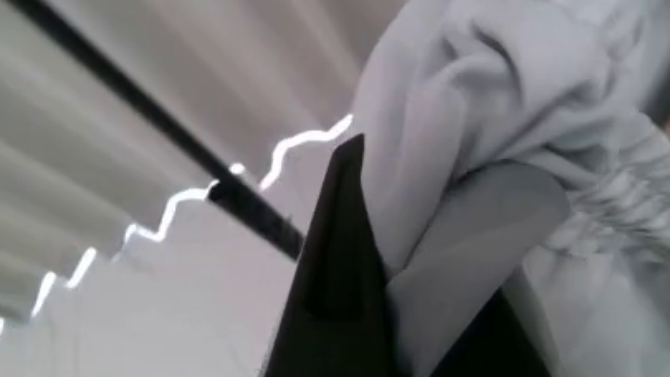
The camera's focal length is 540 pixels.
Is the spot at pixel (272, 118) nearer to the camera than the spot at pixel (86, 113), or the other way round?
the spot at pixel (86, 113)

From where this photo was taken, how far away is the spot at pixel (191, 113)?
137 cm

Work out how far the spot at pixel (182, 362) is from the camera's viewpoint.
143 cm

How far away from the viewer does the spot at pixel (4, 260) sit?
155 cm

